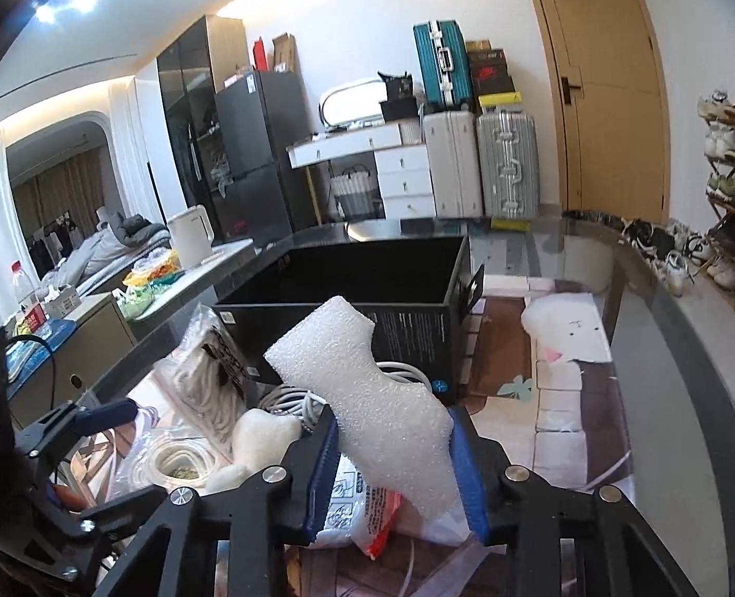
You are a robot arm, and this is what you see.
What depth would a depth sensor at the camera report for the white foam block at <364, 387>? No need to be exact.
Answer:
106 millimeters, roughly.
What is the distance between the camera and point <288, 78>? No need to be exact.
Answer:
Roughly 2091 millimeters from the viewpoint.
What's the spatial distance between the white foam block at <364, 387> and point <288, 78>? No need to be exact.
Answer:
Best guess: 2774 millimeters.
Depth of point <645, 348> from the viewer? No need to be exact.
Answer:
It's 189 millimeters away.
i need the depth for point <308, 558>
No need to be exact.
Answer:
I'd estimate 116 millimeters.
